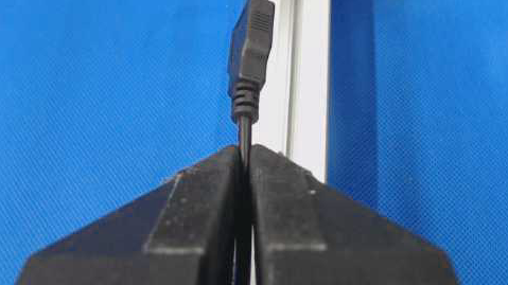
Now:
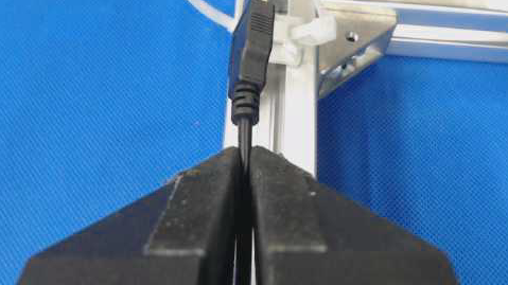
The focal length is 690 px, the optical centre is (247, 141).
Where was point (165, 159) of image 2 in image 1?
[199, 35]
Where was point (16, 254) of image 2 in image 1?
[73, 104]
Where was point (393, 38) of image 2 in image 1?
out of view
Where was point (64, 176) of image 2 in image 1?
[112, 45]
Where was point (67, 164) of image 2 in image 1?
[114, 37]
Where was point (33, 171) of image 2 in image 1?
[86, 41]
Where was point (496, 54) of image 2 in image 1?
out of view
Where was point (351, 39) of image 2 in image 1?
out of view
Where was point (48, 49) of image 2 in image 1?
out of view
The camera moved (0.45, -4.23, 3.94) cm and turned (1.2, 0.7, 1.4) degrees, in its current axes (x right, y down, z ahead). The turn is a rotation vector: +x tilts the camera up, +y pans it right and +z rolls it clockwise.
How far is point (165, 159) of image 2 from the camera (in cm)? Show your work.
Match in image 1: (199, 35)
Lens distortion: small
Corrected for the turn = (199, 35) rotated by (-1.2, -0.7, -1.4) degrees = (188, 51)
Shift in y = 51 − 159 = -108 px
Pixels from centre = 51 − 141 = -90 px
Depth = (focal length × move down − pixels from centre × move ahead) ÷ shift = (690 × (-4.23) − (-90) × 3.94) ÷ (-108) = (-2918.7 − (-354.6)) ÷ (-108) = -2564.1 ÷ (-108) = 23.7 cm
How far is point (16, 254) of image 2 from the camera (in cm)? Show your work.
Match in image 1: (73, 104)
Lens distortion: small
Corrected for the turn = (73, 104) rotated by (-1.2, -0.7, -1.4) degrees = (63, 123)
Shift in y = 123 − 254 = -131 px
Pixels from centre = 123 − 141 = -18 px
Depth = (focal length × move down − pixels from centre × move ahead) ÷ shift = (690 × (-4.23) − (-18) × 3.94) ÷ (-131) = (-2918.7 − (-70.92)) ÷ (-131) = -2847.78 ÷ (-131) = 21.7 cm
